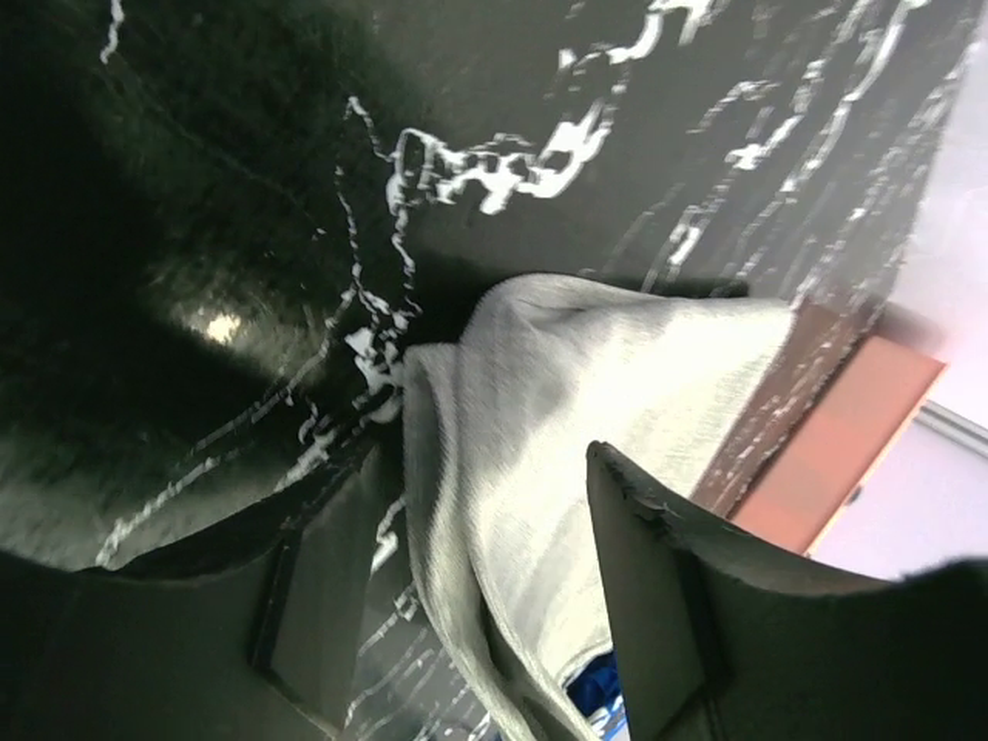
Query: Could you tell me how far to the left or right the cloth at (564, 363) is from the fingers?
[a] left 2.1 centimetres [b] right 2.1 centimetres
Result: b
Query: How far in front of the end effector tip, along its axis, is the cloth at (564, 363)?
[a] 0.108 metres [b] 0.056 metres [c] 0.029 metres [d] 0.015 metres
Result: c
